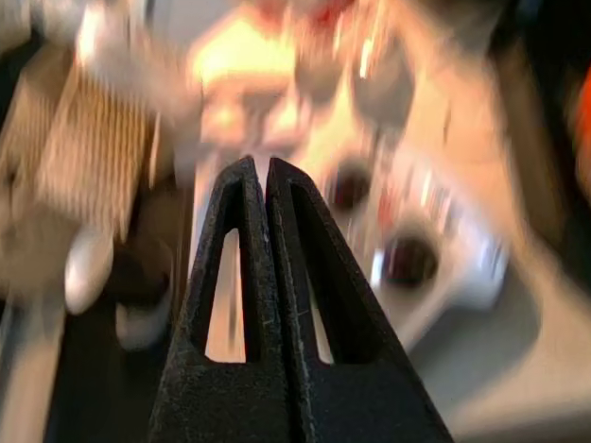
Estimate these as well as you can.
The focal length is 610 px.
Query: Which is farther out, point (152, 56) or point (125, 434)?
Result: point (152, 56)
Query: Which is farther out, point (482, 361) or point (120, 157)?
Result: point (120, 157)
Query: Which is farther out, point (60, 442) or point (355, 126)?
Result: point (60, 442)
Query: What distance separates point (355, 126) from point (120, 157) in centimetres?
Result: 35.7
Query: Taking depth into account, what's the distance between point (60, 442) and point (482, 361) in centimetres?
Result: 53.0
